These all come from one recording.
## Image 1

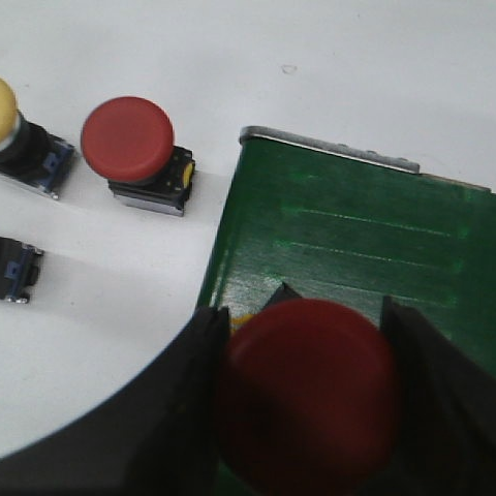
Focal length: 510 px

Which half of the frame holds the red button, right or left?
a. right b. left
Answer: b
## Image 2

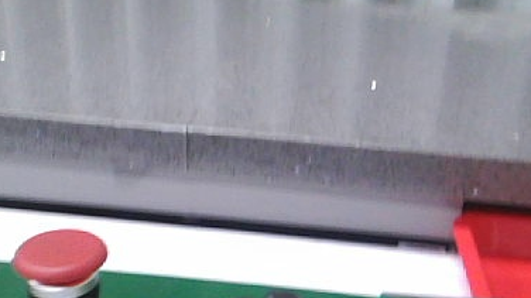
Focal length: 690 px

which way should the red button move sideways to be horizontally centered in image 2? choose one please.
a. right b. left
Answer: a
